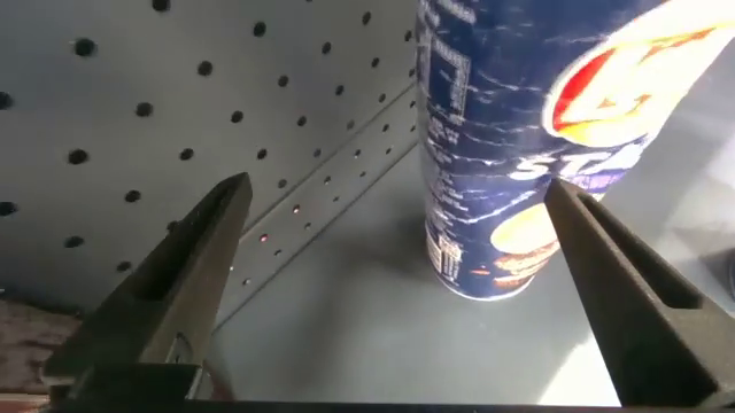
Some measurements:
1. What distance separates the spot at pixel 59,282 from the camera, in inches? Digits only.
5.8
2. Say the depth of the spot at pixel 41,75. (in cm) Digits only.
11.3
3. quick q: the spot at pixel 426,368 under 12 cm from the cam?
no
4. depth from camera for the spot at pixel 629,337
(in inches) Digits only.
3.3
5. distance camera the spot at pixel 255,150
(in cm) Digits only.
18.3
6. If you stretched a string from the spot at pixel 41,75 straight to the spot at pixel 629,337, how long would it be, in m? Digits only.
0.174
